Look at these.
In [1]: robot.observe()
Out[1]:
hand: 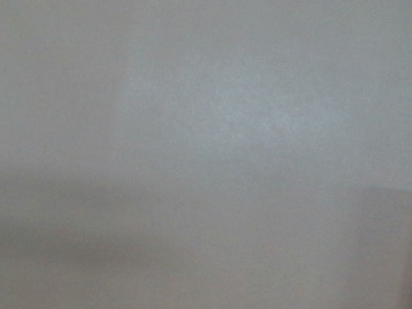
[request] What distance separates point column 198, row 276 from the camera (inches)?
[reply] approximately 24.1 inches
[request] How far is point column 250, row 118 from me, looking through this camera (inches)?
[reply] approximately 24.0 inches
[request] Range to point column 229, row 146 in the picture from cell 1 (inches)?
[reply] approximately 24.0 inches
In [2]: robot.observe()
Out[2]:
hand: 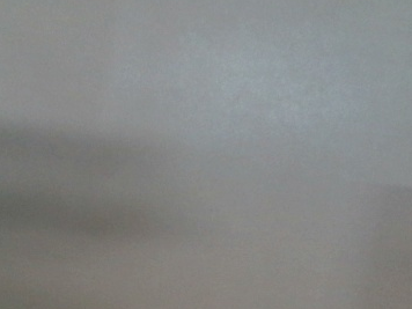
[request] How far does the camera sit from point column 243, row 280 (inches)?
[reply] approximately 22.0 inches
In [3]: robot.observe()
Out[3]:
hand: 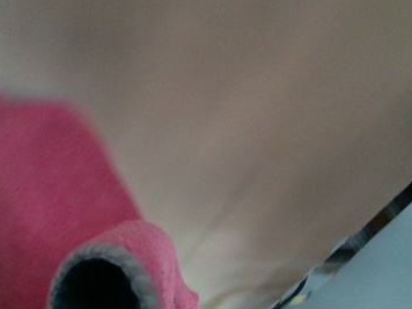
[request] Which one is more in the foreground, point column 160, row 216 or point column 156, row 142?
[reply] point column 156, row 142
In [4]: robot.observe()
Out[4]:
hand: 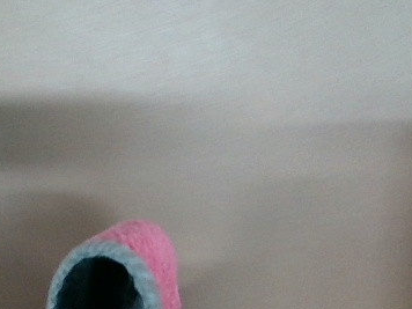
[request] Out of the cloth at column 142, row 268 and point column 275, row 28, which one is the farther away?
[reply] point column 275, row 28
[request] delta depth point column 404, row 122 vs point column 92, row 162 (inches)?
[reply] approximately 1.3 inches
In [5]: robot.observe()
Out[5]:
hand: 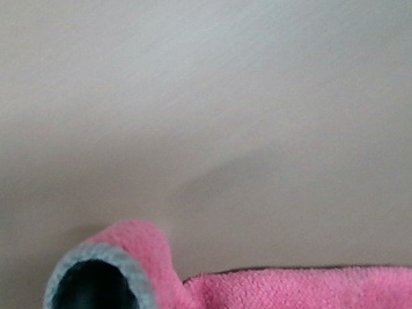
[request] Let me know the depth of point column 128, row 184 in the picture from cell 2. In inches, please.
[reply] approximately 21.1 inches
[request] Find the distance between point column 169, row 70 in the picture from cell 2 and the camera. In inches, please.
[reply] approximately 20.7 inches
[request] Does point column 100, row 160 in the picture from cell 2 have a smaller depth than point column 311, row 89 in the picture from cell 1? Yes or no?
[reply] yes
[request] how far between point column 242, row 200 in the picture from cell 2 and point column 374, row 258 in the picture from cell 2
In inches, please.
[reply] approximately 7.2 inches
